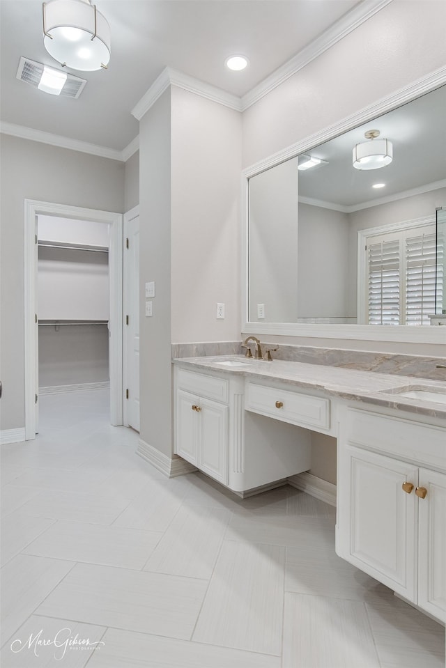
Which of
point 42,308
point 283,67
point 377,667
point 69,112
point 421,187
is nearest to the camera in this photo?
point 377,667

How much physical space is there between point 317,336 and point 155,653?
172 centimetres

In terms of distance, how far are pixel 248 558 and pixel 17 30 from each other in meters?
3.13

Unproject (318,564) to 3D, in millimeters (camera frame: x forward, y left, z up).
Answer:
(1691, -428, -1038)

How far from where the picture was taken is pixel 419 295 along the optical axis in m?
1.86

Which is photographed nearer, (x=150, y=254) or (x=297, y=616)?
(x=297, y=616)

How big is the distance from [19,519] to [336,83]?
3.02 m

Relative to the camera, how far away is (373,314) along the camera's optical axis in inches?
80.9

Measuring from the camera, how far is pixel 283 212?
8.72 ft

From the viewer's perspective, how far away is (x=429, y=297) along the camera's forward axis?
5.95ft

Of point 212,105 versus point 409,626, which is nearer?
point 409,626

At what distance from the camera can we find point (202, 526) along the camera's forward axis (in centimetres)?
200

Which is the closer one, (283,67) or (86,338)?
(283,67)

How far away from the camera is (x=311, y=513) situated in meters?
2.14

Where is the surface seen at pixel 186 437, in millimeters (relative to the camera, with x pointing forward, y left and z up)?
(2523, 246, -692)

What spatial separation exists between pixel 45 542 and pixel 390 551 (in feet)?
5.13

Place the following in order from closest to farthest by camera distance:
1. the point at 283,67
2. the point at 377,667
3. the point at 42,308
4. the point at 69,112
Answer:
the point at 377,667 < the point at 283,67 < the point at 69,112 < the point at 42,308

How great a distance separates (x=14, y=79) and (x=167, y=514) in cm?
309

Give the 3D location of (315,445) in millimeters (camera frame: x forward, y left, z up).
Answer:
(2387, -586, -708)

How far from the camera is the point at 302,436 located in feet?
7.76

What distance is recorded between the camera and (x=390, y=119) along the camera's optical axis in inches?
75.7

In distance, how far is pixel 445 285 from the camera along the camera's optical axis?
5.74 feet

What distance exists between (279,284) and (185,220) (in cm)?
81
